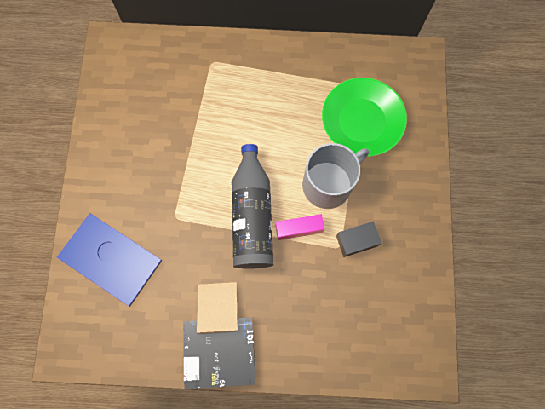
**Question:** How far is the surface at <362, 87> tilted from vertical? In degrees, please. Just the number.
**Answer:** 56

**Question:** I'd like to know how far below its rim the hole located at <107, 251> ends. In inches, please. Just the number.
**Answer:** 0.2

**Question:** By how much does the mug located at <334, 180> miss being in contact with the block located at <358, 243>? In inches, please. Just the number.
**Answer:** 1.9

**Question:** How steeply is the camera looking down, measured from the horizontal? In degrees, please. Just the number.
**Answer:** 75

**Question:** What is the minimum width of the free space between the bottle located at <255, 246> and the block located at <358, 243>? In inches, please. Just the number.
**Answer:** 4.5

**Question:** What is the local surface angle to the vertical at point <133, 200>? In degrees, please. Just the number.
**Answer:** 90

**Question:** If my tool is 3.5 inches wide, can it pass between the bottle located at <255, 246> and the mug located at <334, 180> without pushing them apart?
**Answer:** Nope

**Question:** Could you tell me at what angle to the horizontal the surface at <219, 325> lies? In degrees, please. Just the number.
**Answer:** 22

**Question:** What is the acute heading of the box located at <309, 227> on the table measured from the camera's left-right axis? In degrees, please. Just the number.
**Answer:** 10

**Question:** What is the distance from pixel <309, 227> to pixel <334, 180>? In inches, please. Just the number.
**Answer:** 4.3

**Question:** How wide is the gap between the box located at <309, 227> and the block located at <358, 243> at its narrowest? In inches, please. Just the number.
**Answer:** 0.9

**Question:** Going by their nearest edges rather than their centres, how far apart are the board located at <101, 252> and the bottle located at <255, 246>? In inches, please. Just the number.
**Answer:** 5.0

